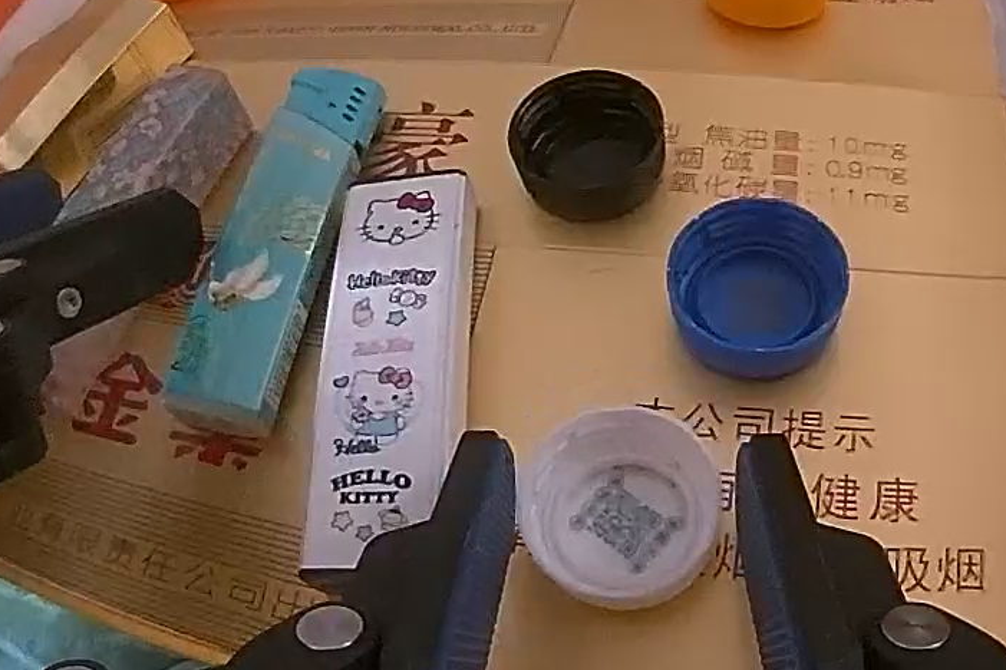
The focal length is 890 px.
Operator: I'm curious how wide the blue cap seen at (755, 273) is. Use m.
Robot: About 0.030 m.
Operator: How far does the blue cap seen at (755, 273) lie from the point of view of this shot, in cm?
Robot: About 15.7 cm.
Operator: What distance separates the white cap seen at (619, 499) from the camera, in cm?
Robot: About 13.3 cm.
